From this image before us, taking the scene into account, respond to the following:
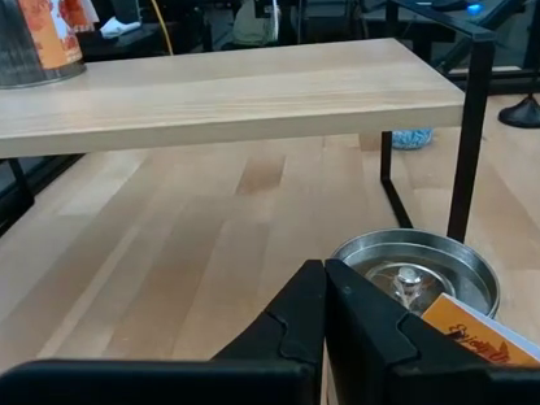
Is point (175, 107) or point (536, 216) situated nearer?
point (175, 107)

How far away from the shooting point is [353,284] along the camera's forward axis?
0.287 ft

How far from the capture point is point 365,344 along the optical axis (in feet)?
0.22

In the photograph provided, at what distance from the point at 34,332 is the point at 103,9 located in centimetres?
252.6

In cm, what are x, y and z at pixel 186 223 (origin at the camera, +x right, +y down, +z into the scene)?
(-8.3, 2.1, 42.3)

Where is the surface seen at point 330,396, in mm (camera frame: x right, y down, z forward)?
(35, 111, 238)

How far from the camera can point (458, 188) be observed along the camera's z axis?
0.23 meters

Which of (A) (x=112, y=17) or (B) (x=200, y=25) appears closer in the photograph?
(A) (x=112, y=17)

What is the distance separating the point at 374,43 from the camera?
385mm

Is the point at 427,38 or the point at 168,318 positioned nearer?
the point at 168,318

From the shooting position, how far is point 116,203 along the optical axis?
1.559ft

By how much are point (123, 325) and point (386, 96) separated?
23.8 centimetres

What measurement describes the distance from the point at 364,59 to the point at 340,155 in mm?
214

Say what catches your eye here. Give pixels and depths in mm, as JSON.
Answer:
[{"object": "shiny metal tin", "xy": [414, 275], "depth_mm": 200}]

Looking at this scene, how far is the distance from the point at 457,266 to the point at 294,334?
16.5 cm

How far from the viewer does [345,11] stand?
62.0 cm

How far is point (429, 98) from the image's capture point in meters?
0.23

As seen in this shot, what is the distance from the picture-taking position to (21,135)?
0.23 metres
